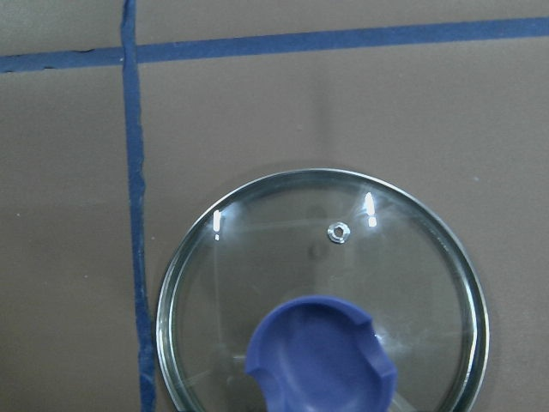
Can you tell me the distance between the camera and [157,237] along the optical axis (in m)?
0.224

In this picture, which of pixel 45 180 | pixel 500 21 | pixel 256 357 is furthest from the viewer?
pixel 45 180

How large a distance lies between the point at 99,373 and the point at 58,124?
14.4 centimetres

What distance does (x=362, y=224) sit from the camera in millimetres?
215

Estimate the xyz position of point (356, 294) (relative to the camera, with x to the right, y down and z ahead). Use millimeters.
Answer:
(44, 47, 217)

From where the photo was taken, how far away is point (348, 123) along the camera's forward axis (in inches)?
8.47

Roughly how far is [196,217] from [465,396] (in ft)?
0.574

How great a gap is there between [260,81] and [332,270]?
11.0 cm

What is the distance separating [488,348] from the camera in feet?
0.698

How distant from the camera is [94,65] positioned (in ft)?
0.735

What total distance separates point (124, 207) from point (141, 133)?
0.139 ft

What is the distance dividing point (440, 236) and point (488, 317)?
0.050 meters

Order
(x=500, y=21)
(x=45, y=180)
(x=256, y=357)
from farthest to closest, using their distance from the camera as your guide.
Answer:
1. (x=45, y=180)
2. (x=500, y=21)
3. (x=256, y=357)

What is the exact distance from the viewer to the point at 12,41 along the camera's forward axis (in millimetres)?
227

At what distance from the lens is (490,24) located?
20.8 cm

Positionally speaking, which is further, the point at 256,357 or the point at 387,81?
the point at 387,81

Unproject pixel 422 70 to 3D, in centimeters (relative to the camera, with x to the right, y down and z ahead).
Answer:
(7.8, -7.3, 21.2)

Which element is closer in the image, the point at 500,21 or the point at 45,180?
the point at 500,21

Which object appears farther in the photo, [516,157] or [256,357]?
[516,157]

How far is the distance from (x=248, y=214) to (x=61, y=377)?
145mm

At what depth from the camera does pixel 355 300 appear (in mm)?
216

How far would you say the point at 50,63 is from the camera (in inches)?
8.89

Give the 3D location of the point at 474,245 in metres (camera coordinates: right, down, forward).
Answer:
(0.107, 0.020, 0.213)
